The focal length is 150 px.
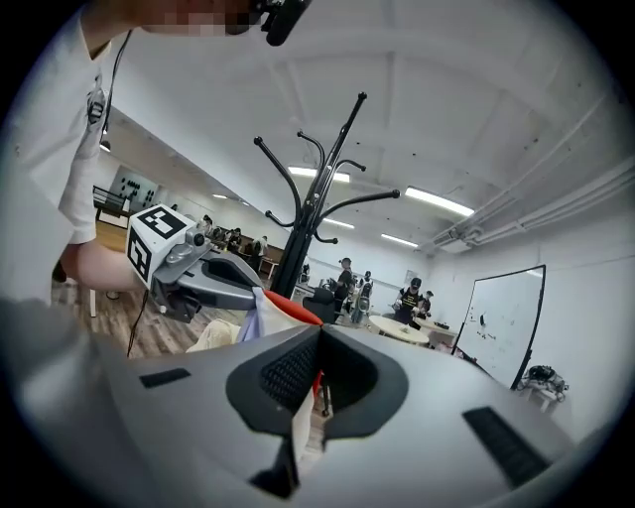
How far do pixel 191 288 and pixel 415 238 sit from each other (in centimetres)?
572.0

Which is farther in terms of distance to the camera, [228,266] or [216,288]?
[228,266]

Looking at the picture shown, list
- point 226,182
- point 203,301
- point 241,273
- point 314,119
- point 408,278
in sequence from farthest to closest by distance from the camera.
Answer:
point 408,278 → point 226,182 → point 314,119 → point 241,273 → point 203,301

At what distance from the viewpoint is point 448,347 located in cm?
219.8

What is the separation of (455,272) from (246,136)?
631.3 cm

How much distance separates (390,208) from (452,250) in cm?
214.1

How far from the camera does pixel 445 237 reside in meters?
3.182

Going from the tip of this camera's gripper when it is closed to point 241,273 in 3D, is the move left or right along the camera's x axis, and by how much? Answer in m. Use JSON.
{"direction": "left", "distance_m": 0.109}

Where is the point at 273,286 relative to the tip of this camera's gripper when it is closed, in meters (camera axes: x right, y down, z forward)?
(-0.115, 0.031, 0.250)

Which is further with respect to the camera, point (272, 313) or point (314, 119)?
point (314, 119)

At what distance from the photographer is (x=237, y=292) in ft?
0.531

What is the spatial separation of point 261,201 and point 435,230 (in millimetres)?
5160

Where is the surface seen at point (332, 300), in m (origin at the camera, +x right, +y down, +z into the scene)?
(0.126, 0.597, 1.829)

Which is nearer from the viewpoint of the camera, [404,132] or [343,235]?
[404,132]

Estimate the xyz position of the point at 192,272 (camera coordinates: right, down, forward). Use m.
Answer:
(-0.163, 0.025, 0.153)

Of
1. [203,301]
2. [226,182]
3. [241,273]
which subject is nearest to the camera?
[203,301]

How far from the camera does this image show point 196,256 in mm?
172

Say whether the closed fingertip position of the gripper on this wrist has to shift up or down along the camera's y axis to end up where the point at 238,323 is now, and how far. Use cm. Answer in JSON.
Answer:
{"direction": "down", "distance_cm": 105.4}

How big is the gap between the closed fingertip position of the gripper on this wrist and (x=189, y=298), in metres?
0.165

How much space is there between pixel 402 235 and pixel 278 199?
173.72 inches

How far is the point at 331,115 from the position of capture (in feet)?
6.573

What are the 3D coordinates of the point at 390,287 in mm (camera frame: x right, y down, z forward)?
(2446, 1259, 5104)

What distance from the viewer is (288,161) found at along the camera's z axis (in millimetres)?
3408

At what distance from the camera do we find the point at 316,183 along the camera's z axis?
0.375 m

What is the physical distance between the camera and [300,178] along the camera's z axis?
12.736 feet

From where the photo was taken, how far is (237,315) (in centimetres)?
226.5

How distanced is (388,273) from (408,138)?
431.7 cm
